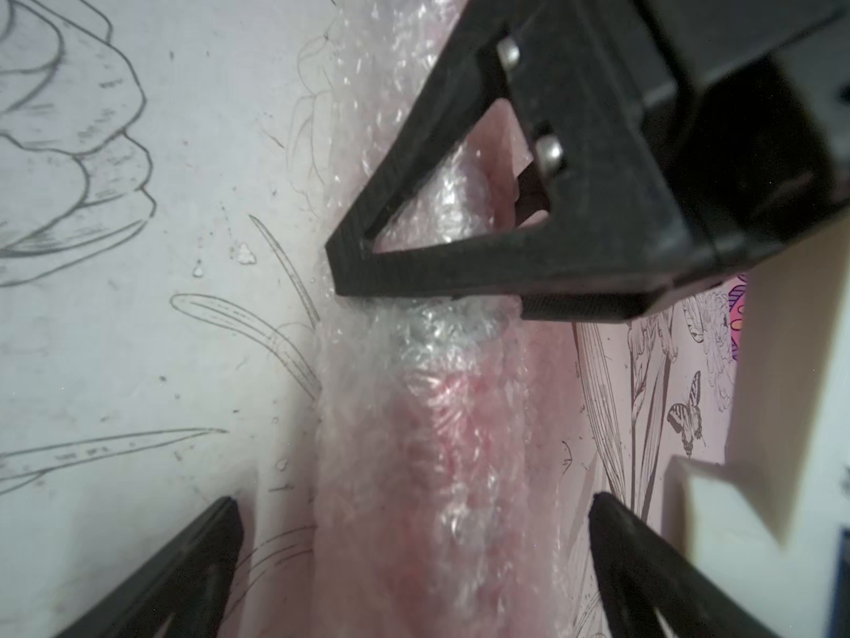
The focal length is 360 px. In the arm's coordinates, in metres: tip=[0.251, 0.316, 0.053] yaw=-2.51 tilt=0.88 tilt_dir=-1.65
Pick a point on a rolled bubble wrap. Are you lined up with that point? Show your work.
Rolled bubble wrap: pixel (426, 470)
Going straight down, the gripper lands at: (417, 517)
Error right in the picture ≈ -0.002 m
Error up in the picture ≈ 0.013 m
Picture right, in the arm's axes = (cos(yaw), sin(yaw)) = (cos(-2.51), sin(-2.51)) = (-0.807, -0.590)
Picture up, in the arm's axes = (-sin(yaw), cos(yaw)) = (0.590, -0.807)
Move = error right × picture right + error up × picture up = -0.002 × (-0.807, -0.590) + 0.013 × (0.590, -0.807) = (0.009, -0.009) m
Target = tip + move = (0.251, 0.316) + (0.009, -0.009) = (0.260, 0.307) m
Length of the move = √(0.009² + (-0.009)²) = 0.013 m
Lined up (within 0.02 m)? 0.013 < 0.02, so yes
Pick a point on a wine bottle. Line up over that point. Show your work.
Wine bottle: pixel (443, 409)
Going straight down, the gripper lands at: (417, 517)
Error right in the picture ≈ 0.001 m
Error up in the picture ≈ 0.027 m
Picture right, in the arm's axes = (cos(yaw), sin(yaw)) = (cos(-2.51), sin(-2.51)) = (-0.807, -0.590)
Picture up, in the arm's axes = (-sin(yaw), cos(yaw)) = (0.590, -0.807)
Move = error right × picture right + error up × picture up = 0.001 × (-0.807, -0.590) + 0.027 × (0.590, -0.807) = (0.015, -0.022) m
Target = tip + move = (0.251, 0.316) + (0.015, -0.022) = (0.266, 0.294) m
Length of the move = √(0.015² + (-0.022)²) = 0.027 m
Lined up before the move (within 0.02 m)? 0.027 ≥ 0.02, so no
